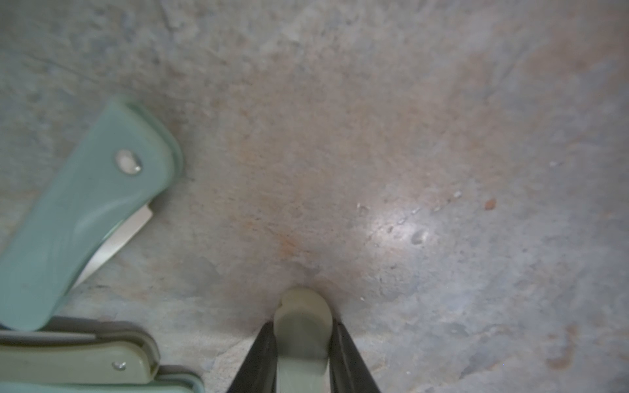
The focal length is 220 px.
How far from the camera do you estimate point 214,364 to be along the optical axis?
0.100m

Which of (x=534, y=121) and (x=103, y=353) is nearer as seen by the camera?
(x=534, y=121)

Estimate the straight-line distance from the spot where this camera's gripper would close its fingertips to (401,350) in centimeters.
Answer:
4.2

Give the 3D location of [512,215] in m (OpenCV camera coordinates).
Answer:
(0.065, 0.003, 0.070)

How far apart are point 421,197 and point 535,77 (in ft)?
0.122

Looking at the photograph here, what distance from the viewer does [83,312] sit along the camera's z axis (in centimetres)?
8.8

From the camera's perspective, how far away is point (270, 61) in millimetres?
54

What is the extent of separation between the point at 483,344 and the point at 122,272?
14.7 centimetres

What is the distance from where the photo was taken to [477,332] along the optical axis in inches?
3.59

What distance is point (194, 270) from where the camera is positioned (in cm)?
7.9

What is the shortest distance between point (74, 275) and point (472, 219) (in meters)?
0.131

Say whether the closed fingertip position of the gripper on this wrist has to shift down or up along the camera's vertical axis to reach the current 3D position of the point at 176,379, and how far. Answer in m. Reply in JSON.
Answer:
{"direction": "down", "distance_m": 0.025}

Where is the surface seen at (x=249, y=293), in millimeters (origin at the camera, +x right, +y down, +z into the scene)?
(-21, 31, 83)

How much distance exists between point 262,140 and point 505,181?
0.237ft

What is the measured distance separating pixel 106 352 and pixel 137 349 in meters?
0.011

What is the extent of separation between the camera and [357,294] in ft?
0.272

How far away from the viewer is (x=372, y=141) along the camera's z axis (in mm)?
61

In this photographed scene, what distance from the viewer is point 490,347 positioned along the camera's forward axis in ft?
0.311

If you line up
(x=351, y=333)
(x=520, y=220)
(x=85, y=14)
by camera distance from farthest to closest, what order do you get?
(x=351, y=333)
(x=520, y=220)
(x=85, y=14)

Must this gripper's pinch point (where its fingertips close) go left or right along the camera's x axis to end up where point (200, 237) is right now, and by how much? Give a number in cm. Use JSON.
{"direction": "left", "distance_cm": 3.6}

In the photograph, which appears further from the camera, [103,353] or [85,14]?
[103,353]

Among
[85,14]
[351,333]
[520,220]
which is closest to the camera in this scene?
[85,14]

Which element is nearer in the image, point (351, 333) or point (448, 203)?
point (448, 203)

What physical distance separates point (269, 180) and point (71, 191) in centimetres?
5.4

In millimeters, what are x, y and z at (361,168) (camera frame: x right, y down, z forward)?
(16, -10, 64)

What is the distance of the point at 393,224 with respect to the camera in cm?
7.1

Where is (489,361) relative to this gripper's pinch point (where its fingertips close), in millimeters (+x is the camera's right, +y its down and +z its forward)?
(82, 15, 3)
